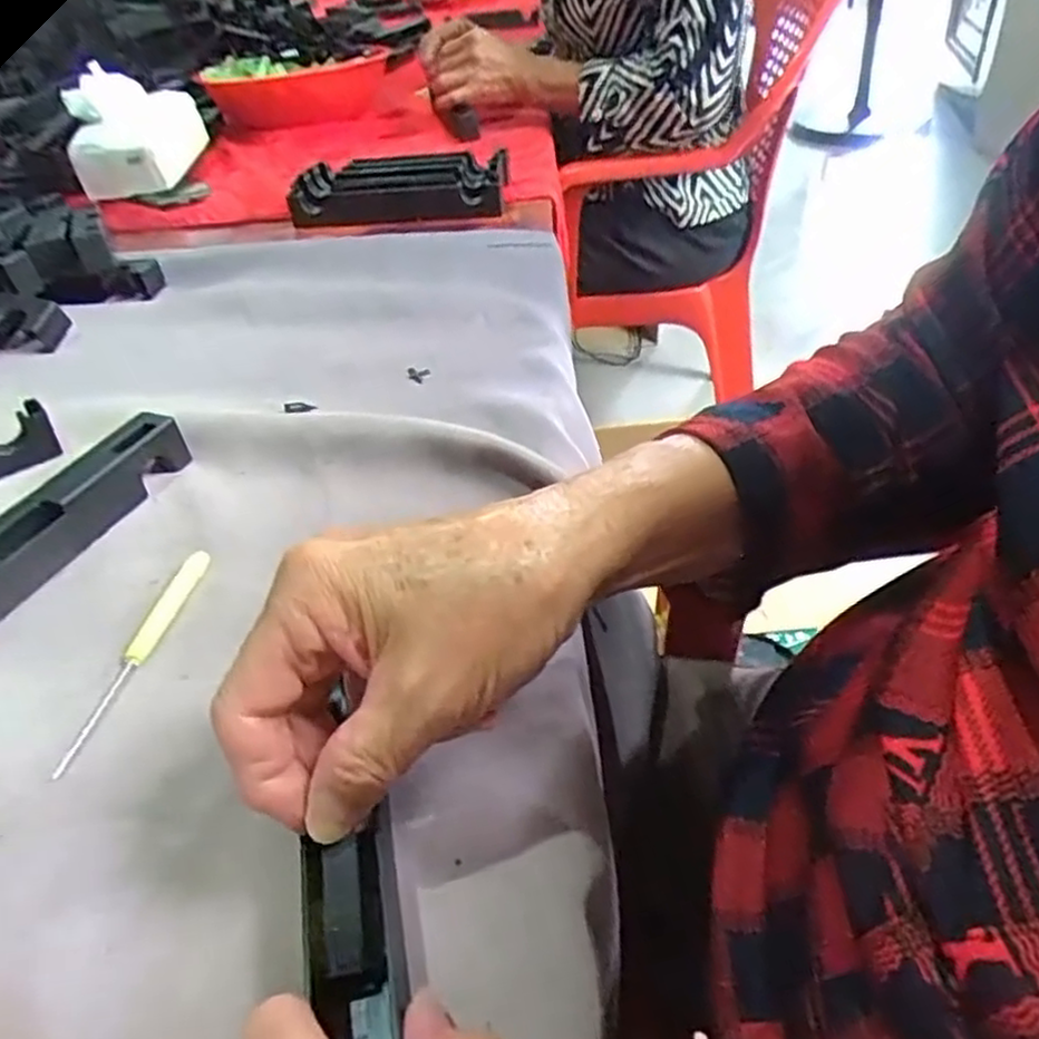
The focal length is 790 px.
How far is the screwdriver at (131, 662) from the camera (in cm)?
33.7
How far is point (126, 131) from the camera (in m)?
0.791
